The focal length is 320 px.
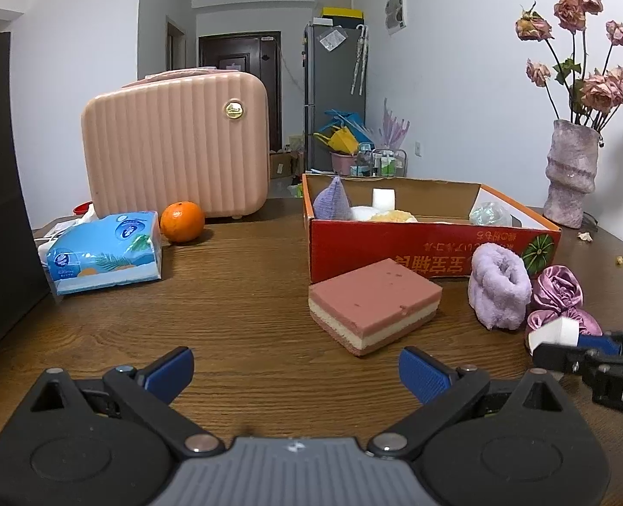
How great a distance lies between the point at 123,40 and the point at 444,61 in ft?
7.745

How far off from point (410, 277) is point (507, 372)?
0.401ft

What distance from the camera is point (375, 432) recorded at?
6.82 inches

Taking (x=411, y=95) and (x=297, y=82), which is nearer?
(x=411, y=95)

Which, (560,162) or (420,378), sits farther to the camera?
(560,162)

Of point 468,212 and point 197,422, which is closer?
point 197,422

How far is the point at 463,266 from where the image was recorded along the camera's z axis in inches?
13.01

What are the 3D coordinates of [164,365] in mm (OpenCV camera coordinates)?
(-56, 42, 108)

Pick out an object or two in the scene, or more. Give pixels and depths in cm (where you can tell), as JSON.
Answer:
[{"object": "pink sponge", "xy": [375, 309], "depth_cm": 24.0}, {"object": "pink suitcase", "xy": [176, 144], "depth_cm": 42.8}, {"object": "blue tissue pack", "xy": [105, 251], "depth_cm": 29.4}, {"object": "vase", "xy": [571, 172]}]

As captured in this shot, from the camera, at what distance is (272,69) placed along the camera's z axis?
4.050m

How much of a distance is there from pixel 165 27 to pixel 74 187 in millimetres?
1852

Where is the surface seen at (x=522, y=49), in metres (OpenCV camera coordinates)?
(0.775, -0.752, 0.809)

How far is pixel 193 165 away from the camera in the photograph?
17.54 inches

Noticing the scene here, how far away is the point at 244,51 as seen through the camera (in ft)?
12.696

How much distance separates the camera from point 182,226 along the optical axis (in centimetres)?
40.6

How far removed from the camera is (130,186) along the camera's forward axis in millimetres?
440

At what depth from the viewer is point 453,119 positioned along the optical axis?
1.406 metres

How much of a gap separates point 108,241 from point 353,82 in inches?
115.99
